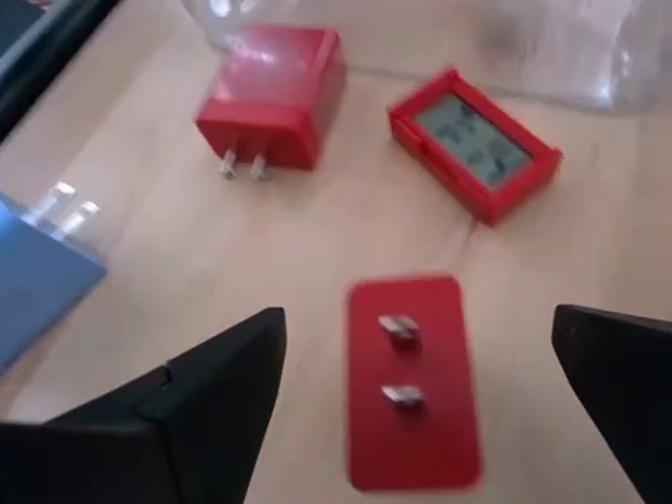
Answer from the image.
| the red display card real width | 37 mm |
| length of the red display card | 62 mm |
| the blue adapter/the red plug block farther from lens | the blue adapter |
